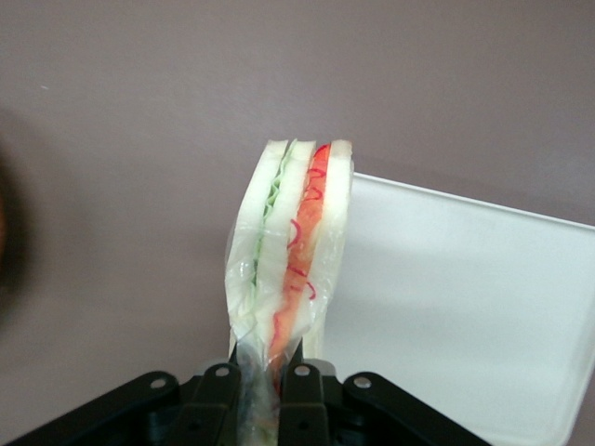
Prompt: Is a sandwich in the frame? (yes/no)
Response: Yes

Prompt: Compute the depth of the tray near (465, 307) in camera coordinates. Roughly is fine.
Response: 39 centimetres

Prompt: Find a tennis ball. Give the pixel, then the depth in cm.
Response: Tennis ball not visible

